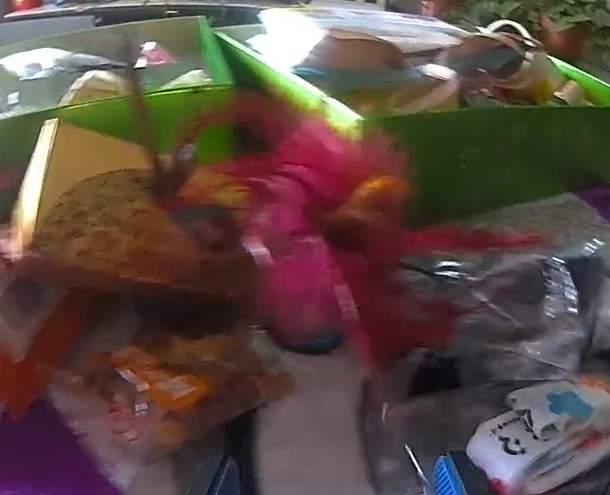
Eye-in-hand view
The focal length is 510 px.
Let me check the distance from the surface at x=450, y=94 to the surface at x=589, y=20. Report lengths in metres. 1.182 metres
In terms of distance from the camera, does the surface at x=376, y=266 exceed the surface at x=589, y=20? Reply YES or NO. NO
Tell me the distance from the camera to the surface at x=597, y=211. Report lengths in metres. 0.303 metres
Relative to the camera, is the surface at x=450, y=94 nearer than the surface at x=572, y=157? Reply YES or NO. YES
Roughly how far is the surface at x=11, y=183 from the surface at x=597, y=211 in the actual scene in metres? 0.341 metres
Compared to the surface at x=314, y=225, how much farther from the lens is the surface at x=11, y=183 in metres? 0.049 metres
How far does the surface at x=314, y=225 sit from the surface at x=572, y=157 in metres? 0.238 metres
